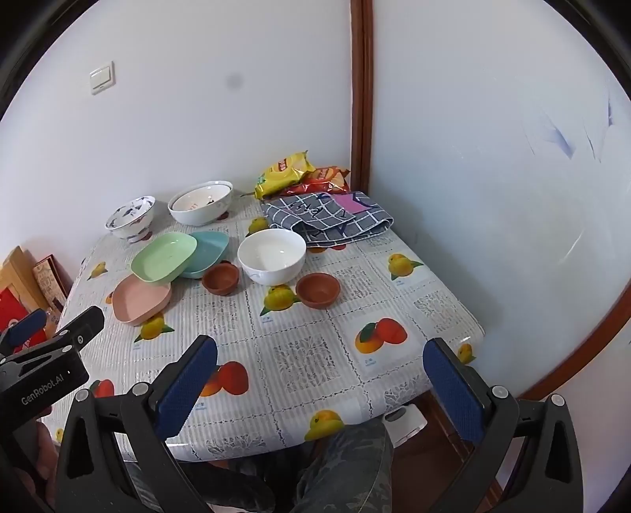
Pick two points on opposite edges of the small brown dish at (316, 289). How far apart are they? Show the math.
True size: about 7.2 cm
Edges: (296, 288), (339, 293)
Apparent size = sqrt((339 - 296)^2 + (293 - 288)^2) = 43 px
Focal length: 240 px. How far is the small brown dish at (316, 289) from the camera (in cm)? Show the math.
Depth = focal length * true size / apparent size = 240 * 7.2 / 43 = 40.2 cm
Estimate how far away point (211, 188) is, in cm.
66.8
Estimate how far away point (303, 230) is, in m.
0.52
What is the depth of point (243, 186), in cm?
74.2
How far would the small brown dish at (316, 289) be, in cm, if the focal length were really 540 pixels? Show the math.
Depth = focal length * true size / apparent size = 540 * 7.2 / 43 = 90.4 cm
